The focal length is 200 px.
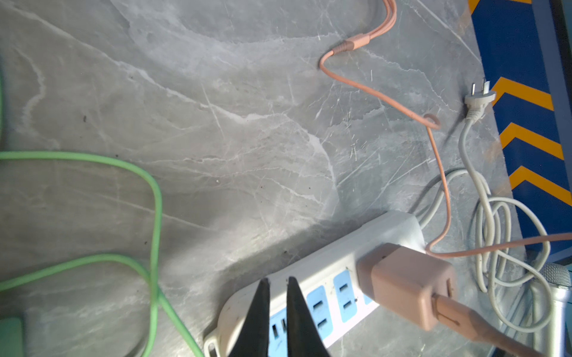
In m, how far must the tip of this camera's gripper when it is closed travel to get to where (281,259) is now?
0.065

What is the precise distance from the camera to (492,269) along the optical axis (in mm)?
291

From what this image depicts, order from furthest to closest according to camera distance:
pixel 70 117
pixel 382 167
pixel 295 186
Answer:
pixel 382 167 → pixel 295 186 → pixel 70 117

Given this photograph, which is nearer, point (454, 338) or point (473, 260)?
point (454, 338)

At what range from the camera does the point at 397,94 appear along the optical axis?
23.4 cm

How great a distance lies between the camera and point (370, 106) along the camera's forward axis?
0.700 feet

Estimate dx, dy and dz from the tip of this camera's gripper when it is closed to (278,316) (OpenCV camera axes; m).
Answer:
(-0.001, 0.032, 0.029)

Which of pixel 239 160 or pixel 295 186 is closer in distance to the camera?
pixel 239 160

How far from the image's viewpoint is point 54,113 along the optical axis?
0.107m

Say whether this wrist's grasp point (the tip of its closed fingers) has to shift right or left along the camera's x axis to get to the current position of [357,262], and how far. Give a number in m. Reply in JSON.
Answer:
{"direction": "right", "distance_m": 0.060}

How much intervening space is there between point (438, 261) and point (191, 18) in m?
0.228

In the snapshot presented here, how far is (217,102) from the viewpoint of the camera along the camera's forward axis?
144 mm

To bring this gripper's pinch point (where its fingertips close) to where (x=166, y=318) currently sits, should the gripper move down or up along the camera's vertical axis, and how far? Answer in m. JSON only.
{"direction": "down", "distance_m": 0.033}

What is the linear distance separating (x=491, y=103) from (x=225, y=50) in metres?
0.449

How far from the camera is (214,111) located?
0.143 metres

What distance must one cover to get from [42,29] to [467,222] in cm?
45.9

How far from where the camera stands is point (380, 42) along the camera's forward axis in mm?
227

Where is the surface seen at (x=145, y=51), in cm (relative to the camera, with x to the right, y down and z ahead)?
(-8.5, -7.3, 12.6)

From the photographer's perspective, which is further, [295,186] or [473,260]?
[473,260]

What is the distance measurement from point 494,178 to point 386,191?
27.1cm

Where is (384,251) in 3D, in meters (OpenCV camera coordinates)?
(0.082, 0.056, 0.156)

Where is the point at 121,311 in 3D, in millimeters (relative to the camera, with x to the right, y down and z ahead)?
(-90, 73, 115)

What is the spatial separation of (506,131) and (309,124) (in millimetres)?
474

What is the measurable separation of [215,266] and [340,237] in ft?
0.357

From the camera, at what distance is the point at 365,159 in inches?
8.11

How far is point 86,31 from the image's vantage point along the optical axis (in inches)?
4.49

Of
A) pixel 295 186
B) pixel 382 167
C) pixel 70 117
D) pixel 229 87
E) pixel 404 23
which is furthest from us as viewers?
pixel 404 23
